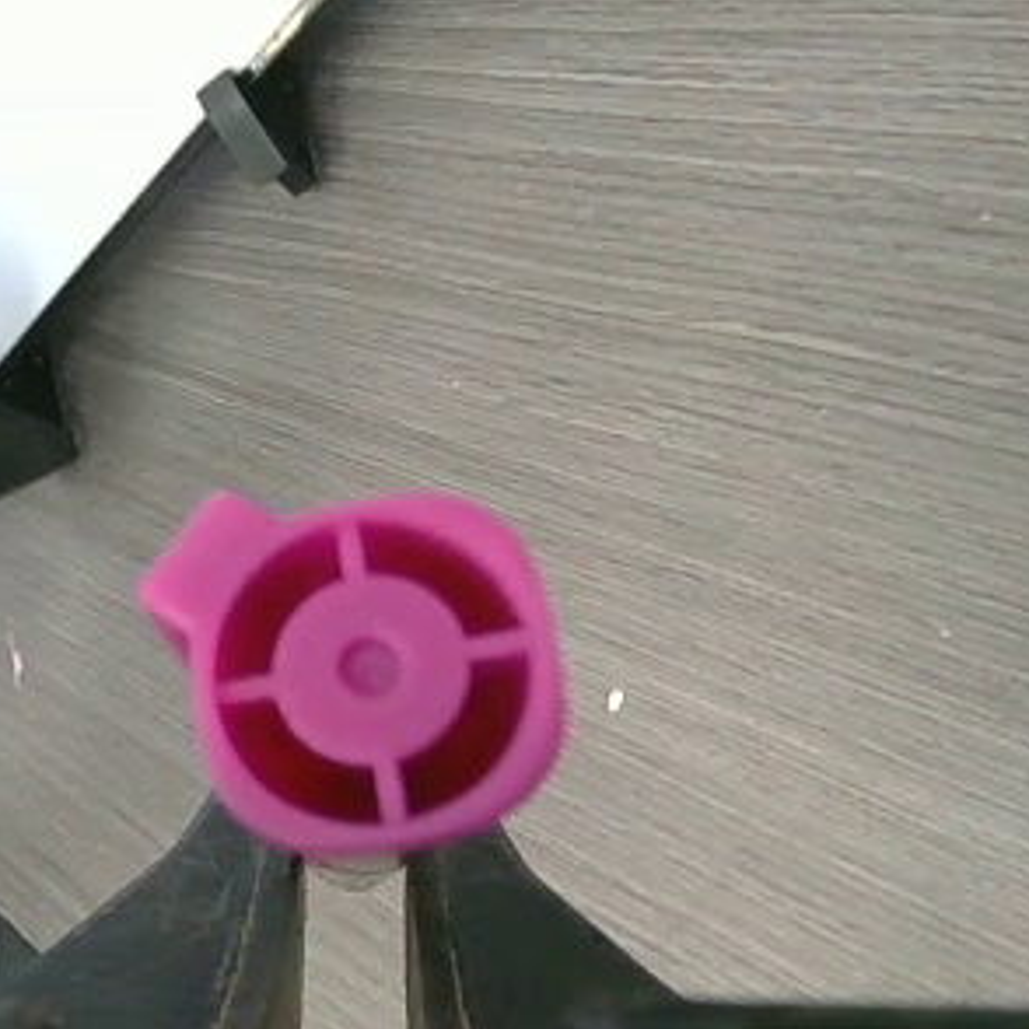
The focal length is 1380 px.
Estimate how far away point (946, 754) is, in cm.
27.4
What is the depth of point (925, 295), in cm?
27.5
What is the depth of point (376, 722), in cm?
7.3
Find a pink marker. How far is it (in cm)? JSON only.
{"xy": [365, 645], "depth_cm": 7.4}
